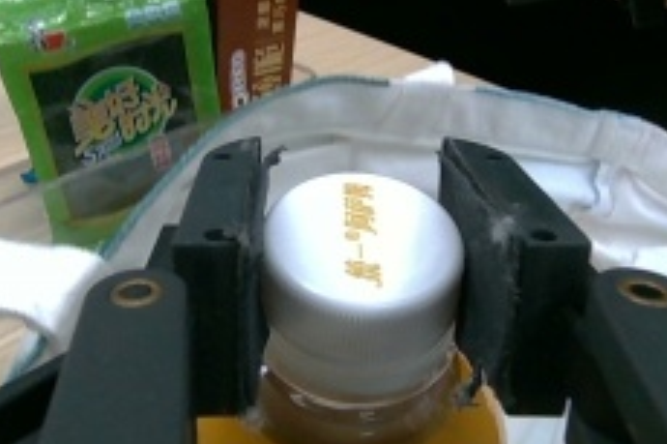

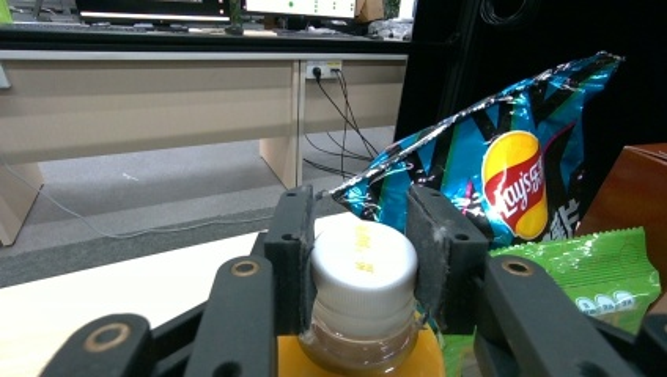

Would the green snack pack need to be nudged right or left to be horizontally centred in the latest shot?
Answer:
Left.
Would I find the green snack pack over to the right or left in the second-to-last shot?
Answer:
Left.
